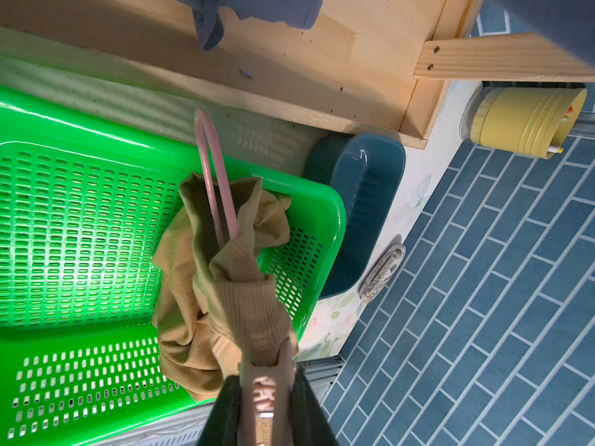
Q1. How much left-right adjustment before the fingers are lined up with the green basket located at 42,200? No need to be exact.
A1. left: 19 cm

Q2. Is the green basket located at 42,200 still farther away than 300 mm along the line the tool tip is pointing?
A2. no

